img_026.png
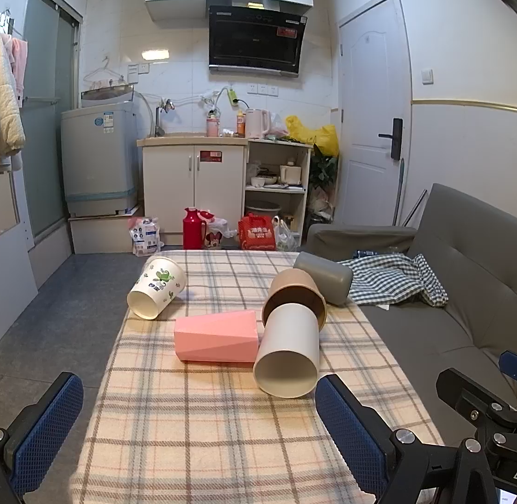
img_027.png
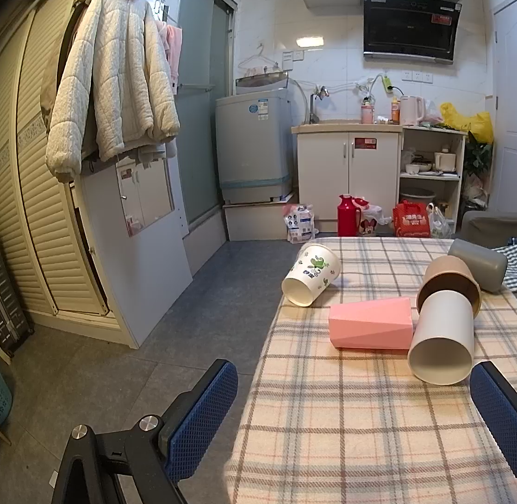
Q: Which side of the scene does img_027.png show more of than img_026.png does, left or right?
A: Left.
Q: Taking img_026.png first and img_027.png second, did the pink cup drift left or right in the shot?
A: Right.
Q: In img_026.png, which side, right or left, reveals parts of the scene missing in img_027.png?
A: Right.
